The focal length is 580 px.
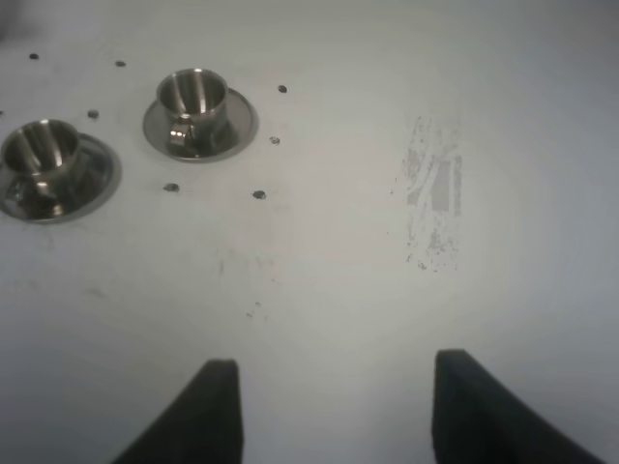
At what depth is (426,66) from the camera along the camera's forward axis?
1.818 feet

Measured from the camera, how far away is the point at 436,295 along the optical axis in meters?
0.40

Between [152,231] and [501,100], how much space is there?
0.33 m

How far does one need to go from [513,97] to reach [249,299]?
12.12 inches

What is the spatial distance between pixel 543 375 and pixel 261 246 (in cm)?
20.6

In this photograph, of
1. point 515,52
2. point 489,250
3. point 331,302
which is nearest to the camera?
point 331,302

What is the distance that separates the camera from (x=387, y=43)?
0.57 m

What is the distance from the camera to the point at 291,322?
1.280 ft

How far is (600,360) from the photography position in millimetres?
373

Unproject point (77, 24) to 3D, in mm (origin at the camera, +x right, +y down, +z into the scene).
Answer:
(-230, -212, 591)

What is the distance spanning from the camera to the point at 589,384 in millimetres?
102

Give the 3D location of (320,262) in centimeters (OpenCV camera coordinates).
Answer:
(1.0, 1.9, 41.9)

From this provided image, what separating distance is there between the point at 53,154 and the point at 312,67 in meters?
0.24

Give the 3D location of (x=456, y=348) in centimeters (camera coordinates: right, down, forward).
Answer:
(9.6, 7.3, 37.9)

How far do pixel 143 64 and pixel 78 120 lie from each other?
8.9 centimetres

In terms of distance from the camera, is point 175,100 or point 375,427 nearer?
point 375,427

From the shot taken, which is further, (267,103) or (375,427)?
(267,103)

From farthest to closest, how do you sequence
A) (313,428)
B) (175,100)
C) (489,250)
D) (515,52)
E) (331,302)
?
(515,52)
(175,100)
(489,250)
(331,302)
(313,428)

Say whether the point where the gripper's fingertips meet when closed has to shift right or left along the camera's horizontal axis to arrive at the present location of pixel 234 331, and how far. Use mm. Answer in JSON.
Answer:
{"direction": "left", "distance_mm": 53}

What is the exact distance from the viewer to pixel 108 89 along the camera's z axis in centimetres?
53.1

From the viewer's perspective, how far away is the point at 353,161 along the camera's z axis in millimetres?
480

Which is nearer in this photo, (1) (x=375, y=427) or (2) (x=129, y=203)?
(1) (x=375, y=427)

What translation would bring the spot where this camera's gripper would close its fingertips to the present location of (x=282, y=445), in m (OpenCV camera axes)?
(-0.019, 0.091, 0.222)

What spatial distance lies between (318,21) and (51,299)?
1.235 ft

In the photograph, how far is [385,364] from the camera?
14.65 inches

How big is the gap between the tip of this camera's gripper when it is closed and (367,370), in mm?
258

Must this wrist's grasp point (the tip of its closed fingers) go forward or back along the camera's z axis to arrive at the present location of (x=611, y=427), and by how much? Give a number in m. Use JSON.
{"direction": "back", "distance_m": 0.024}
